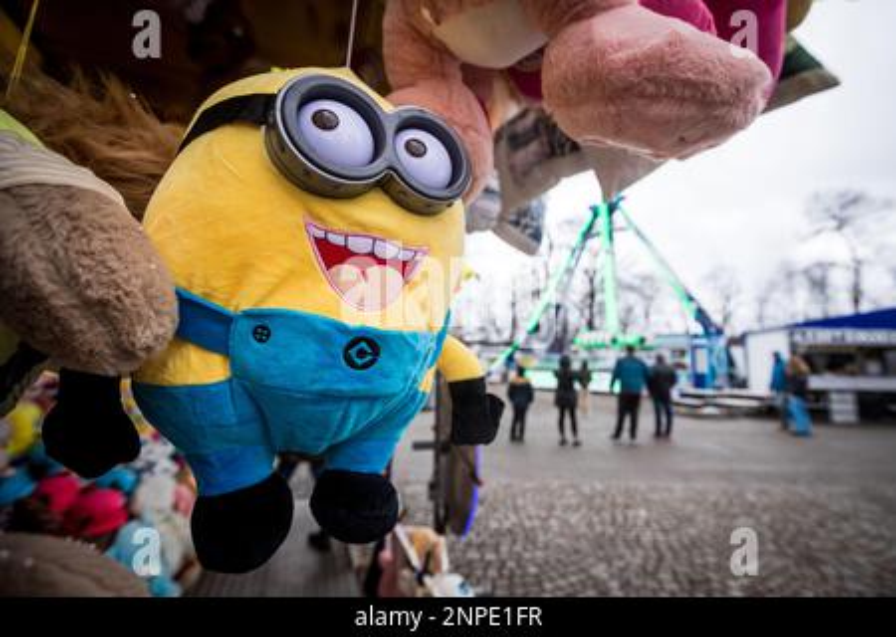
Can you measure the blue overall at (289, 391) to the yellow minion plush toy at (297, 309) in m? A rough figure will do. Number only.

0.06

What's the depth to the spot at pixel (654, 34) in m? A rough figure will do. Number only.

0.52

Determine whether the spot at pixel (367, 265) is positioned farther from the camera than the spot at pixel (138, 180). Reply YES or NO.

NO

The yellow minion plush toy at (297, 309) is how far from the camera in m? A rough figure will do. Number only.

0.47

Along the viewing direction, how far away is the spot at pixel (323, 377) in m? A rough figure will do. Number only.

0.47

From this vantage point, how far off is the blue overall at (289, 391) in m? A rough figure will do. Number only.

0.47

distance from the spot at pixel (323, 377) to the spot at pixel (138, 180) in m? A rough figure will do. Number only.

0.29

